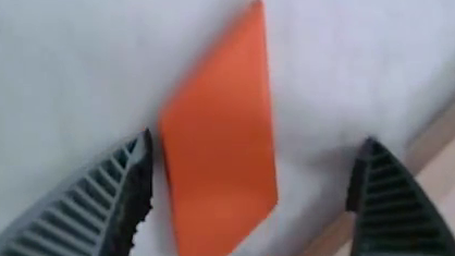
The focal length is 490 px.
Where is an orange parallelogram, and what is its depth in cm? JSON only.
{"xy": [222, 148], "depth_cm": 11.1}
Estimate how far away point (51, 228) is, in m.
0.093
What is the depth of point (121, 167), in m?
0.110
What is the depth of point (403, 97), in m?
0.113
